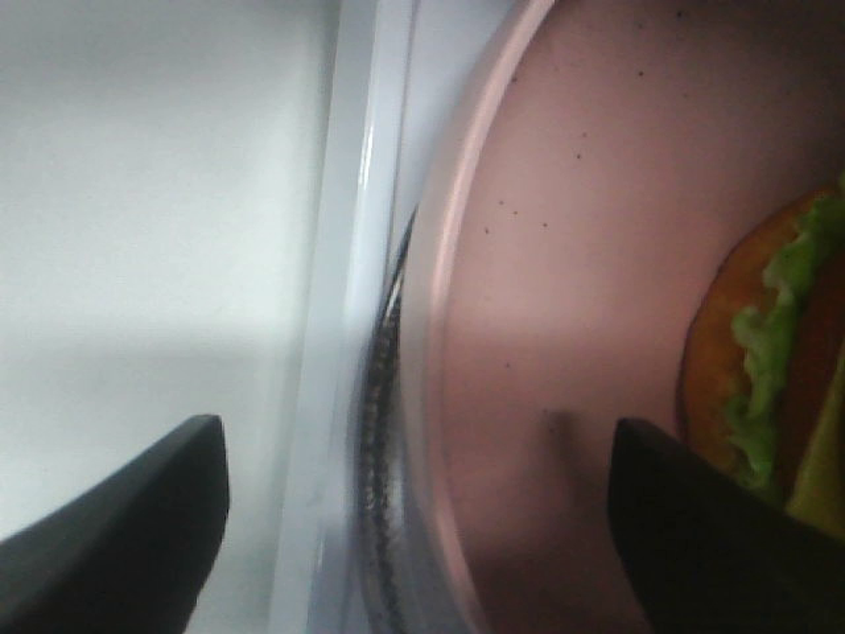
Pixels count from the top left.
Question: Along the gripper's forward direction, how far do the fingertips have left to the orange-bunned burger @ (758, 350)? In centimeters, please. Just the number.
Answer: 3.8

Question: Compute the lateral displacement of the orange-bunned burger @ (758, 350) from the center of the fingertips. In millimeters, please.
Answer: right 79

